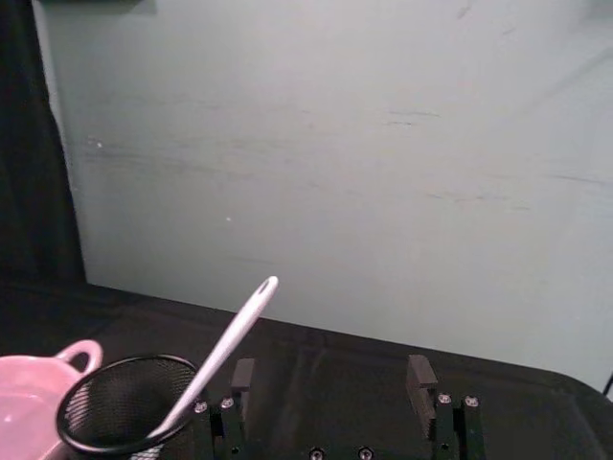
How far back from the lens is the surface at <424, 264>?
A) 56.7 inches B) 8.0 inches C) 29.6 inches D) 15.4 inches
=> C
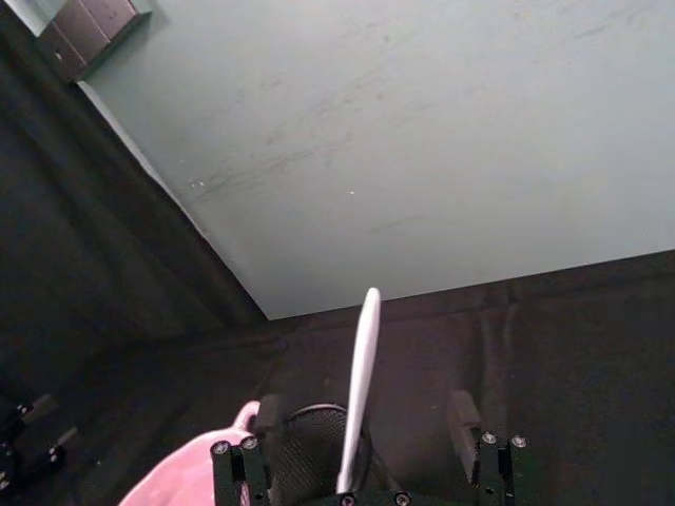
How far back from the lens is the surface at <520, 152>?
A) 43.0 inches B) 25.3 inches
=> B
